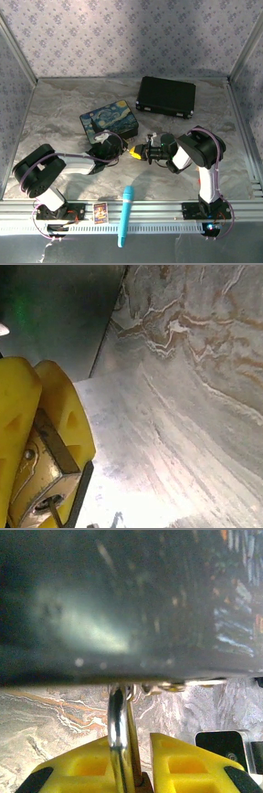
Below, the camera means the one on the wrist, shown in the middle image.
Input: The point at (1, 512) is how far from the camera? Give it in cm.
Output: Somewhere near 9.9 centimetres.
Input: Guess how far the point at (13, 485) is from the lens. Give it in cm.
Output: I'd say 10.1 centimetres.
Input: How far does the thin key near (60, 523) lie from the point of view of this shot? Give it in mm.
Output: It's about 112 millimetres away.
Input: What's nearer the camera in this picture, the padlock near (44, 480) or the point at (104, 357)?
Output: That's the padlock near (44, 480).
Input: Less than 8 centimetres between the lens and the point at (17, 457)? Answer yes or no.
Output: no
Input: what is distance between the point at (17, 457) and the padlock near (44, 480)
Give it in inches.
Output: About 0.4 inches.
